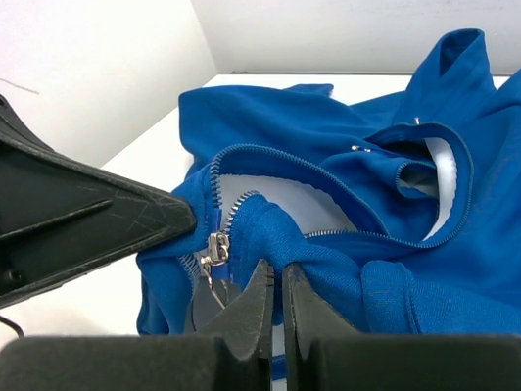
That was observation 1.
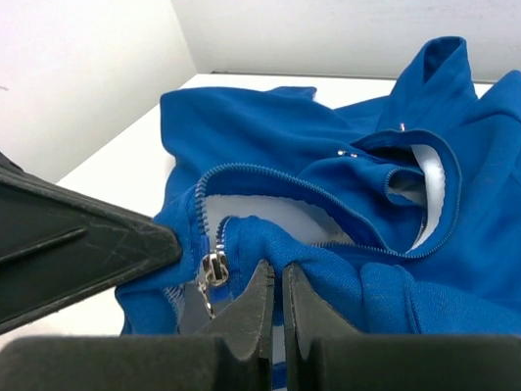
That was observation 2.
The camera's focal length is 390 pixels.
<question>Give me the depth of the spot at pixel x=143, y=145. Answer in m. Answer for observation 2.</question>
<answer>Looks like 0.677 metres.</answer>
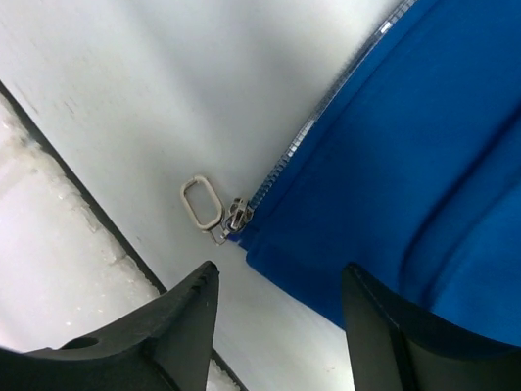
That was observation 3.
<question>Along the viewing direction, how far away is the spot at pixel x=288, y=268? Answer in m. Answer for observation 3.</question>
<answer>Somewhere near 0.160 metres.</answer>
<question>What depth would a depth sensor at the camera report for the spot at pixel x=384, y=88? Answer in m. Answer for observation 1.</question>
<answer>Maybe 0.618 metres.</answer>
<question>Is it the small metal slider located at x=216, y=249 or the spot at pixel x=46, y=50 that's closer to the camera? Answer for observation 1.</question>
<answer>I'd say the small metal slider located at x=216, y=249.</answer>
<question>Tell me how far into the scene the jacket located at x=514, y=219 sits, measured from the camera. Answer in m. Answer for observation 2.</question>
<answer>0.317 metres or so.</answer>
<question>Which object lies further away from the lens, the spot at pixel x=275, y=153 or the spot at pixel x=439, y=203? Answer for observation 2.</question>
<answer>The farther one is the spot at pixel x=275, y=153.</answer>
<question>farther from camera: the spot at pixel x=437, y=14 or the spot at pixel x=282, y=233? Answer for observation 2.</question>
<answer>the spot at pixel x=437, y=14</answer>
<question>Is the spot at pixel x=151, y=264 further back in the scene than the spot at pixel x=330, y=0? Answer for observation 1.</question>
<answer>No.</answer>
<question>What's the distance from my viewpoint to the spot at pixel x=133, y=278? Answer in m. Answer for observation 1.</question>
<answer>It's roughly 0.458 metres from the lens.</answer>
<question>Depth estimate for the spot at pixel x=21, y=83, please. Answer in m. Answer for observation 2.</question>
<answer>Around 0.665 metres.</answer>
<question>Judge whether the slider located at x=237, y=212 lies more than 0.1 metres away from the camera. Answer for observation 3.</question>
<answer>Yes.</answer>
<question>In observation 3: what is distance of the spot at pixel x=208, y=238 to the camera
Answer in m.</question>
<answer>0.169 metres from the camera.</answer>
